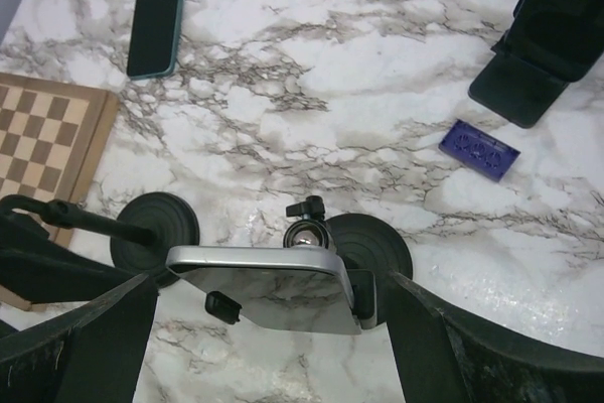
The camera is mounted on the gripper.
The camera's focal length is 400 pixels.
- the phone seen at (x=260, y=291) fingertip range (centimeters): 8.1
